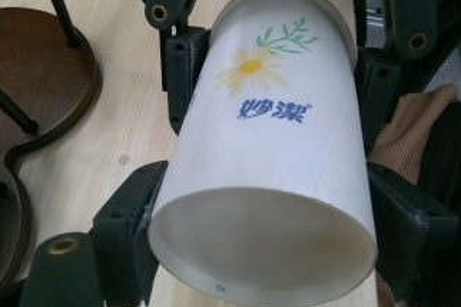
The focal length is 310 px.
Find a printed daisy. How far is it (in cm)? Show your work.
Location: (254, 68)
Edge pixels: (217, 75), (279, 64)
Span in pixels = sqrt((279 - 217)^2 + (75 - 64)^2) = 63 px
Physical span ≈ 1.5 cm
Distance = focal length * physical span / span in pixels = 310 * 1.5 / 63 = 7.4 cm
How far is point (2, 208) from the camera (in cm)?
15.3
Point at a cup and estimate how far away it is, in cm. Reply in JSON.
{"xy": [262, 237], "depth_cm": 6.3}
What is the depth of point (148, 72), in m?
0.21
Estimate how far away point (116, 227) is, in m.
0.06
